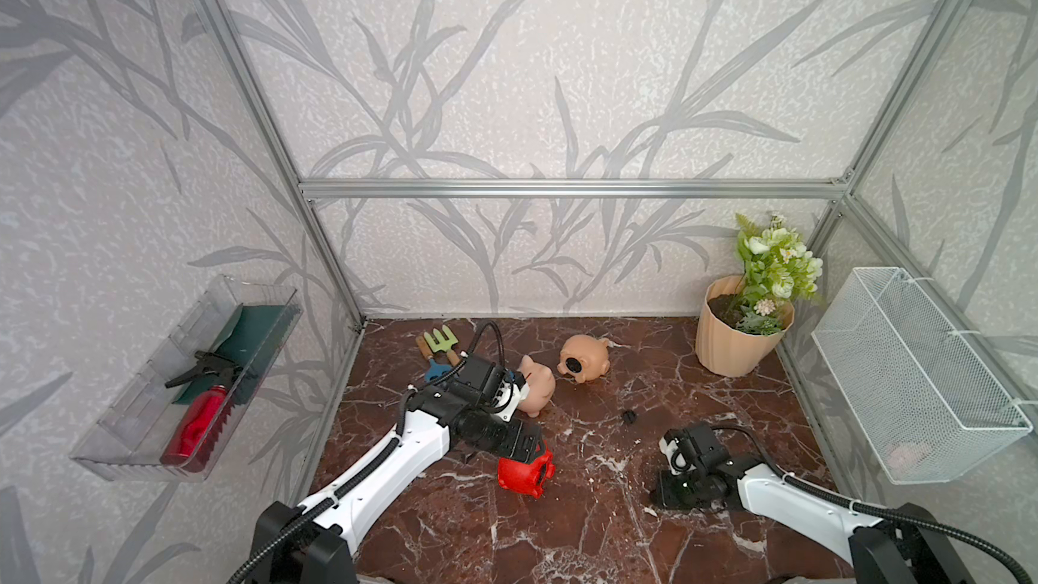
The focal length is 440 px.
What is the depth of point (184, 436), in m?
0.587
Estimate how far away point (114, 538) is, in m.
0.586
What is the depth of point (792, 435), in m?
0.997
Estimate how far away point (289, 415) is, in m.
0.965
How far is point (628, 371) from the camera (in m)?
1.113
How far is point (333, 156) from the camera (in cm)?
91.8
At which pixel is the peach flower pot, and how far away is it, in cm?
(721, 346), 99.5 cm
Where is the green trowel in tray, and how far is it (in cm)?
(246, 341), 75.7 cm
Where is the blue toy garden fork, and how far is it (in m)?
(441, 373), 1.089 m
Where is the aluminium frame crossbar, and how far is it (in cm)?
(795, 188), 95.2 cm
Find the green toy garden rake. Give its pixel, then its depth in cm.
(448, 341), 115.8 cm
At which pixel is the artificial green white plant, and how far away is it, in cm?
(780, 269), 88.8 cm
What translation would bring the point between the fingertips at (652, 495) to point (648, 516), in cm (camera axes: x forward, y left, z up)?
-1.3, 1.3, -3.9
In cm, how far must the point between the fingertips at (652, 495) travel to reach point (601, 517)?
11.5
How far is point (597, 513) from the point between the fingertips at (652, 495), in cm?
11.8
